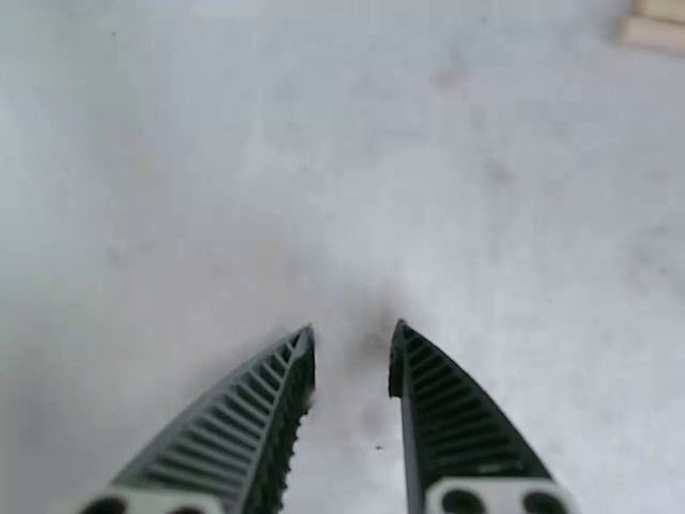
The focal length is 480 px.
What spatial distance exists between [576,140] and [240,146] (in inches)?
3.52

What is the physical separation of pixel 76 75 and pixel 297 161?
7.1 centimetres

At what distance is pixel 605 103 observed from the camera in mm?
121

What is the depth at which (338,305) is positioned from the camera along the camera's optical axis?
137 millimetres

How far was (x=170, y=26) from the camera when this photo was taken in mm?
137

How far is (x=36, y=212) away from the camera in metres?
0.149

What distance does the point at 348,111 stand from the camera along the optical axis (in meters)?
0.131

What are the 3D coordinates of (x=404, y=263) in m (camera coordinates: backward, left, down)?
(-0.133, -0.017, 0.001)

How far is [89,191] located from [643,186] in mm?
154

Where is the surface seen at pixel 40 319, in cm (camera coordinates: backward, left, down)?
(-15.3, 9.5, 1.9)

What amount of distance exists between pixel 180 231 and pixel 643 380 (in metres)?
0.134

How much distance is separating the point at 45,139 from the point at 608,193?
160 mm

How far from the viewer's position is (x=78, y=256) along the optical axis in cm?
14.9

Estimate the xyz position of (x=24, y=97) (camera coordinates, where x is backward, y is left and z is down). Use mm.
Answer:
(-146, 96, -49)

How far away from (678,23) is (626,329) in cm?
7.6

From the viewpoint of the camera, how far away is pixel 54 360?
0.154 metres

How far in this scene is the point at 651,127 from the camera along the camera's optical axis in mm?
120

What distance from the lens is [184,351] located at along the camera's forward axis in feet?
0.480
